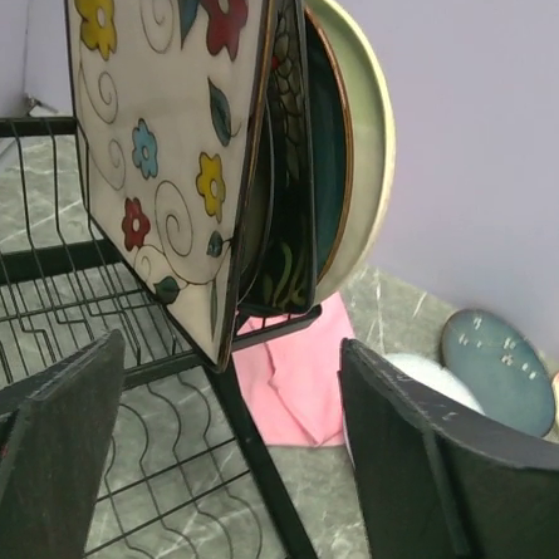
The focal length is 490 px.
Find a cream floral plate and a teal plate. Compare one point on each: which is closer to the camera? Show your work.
Cream floral plate: at (170, 70), depth ≈ 24.5 cm
Teal plate: at (483, 348), depth ≈ 77.1 cm
Depths: 24.5 < 77.1
Closer: cream floral plate
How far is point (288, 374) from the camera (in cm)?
58.4
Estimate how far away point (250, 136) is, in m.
0.200
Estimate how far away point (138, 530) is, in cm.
43.9
